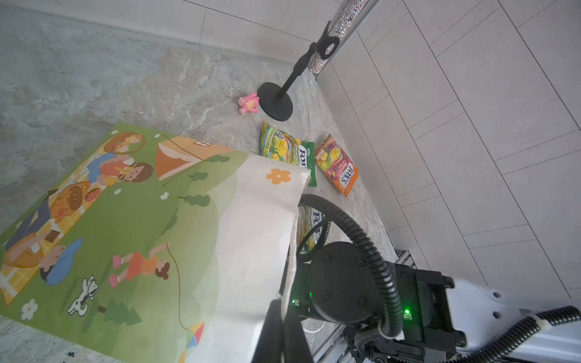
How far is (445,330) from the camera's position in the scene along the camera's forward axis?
0.16m

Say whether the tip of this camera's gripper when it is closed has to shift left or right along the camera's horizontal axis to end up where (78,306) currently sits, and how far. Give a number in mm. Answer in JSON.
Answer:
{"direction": "left", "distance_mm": 162}

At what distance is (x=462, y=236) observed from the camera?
59.2 centimetres

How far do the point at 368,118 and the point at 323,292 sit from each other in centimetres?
69.2

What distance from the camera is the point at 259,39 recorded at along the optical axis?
60.3cm

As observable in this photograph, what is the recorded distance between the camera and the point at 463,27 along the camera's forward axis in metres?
0.50

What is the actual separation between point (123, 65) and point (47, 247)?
1.160 ft

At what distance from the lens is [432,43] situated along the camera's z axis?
1.792 feet

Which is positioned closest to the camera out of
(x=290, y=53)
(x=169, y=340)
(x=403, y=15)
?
(x=169, y=340)

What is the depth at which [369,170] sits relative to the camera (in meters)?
0.75

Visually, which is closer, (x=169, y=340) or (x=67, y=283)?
(x=169, y=340)

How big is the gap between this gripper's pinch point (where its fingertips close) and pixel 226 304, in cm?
5.8

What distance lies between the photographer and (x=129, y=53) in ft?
1.33

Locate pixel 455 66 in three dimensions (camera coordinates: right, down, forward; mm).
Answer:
(453, -308, 524)

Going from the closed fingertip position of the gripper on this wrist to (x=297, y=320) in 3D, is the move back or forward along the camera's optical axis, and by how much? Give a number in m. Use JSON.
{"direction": "back", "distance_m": 0.017}

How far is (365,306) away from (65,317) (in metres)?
0.24

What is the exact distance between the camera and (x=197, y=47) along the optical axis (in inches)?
20.04

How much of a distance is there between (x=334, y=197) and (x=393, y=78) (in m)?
0.40

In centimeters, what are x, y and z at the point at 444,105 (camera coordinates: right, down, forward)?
(45.2, -22.7, 55.7)

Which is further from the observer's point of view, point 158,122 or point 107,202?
point 158,122

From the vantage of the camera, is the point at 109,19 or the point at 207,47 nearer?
the point at 109,19

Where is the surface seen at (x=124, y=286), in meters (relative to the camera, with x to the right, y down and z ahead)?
(-0.124, 0.069, 0.159)

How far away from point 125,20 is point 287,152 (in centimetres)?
42.8

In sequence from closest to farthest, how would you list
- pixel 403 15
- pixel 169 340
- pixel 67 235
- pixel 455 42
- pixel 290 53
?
1. pixel 169 340
2. pixel 67 235
3. pixel 455 42
4. pixel 403 15
5. pixel 290 53

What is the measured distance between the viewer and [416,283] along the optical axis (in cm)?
17.6

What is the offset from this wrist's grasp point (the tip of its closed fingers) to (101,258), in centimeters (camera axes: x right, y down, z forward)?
(-15.7, 0.2, 8.3)

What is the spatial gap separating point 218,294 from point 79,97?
41.2 centimetres
